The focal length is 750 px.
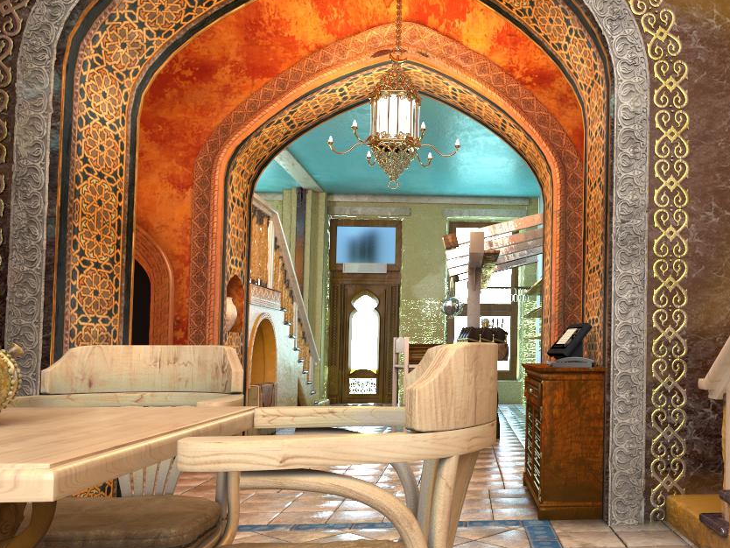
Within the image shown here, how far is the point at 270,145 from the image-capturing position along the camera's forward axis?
936cm

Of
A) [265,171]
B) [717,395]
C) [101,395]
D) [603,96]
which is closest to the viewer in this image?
[101,395]

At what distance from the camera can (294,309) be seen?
41.0ft

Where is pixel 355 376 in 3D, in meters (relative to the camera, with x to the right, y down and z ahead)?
(-0.15, 2.20, 16.21)

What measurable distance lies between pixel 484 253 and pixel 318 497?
411cm

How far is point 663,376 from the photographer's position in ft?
15.5

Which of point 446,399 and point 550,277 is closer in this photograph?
point 446,399

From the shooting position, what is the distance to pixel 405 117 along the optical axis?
738 cm

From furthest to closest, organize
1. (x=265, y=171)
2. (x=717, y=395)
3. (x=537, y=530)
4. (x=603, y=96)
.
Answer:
1. (x=265, y=171)
2. (x=603, y=96)
3. (x=537, y=530)
4. (x=717, y=395)

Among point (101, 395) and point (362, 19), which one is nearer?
point (101, 395)

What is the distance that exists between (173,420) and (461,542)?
10.2 feet

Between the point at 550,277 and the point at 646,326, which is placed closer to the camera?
the point at 646,326

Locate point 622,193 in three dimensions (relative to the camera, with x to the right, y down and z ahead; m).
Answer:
(1.69, -0.55, 4.80)

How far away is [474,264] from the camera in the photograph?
33.8 feet

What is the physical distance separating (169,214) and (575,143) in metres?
4.43

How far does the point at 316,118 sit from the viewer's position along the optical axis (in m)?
9.47

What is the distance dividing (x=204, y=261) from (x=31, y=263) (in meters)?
3.29

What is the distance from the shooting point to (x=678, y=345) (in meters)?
4.73

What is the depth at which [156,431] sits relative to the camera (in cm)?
150

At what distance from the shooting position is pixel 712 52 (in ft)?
16.1

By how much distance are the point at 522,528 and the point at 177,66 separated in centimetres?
639

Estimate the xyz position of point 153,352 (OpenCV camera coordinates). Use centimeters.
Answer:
(-72, 28, 285)

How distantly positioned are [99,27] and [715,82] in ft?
13.9
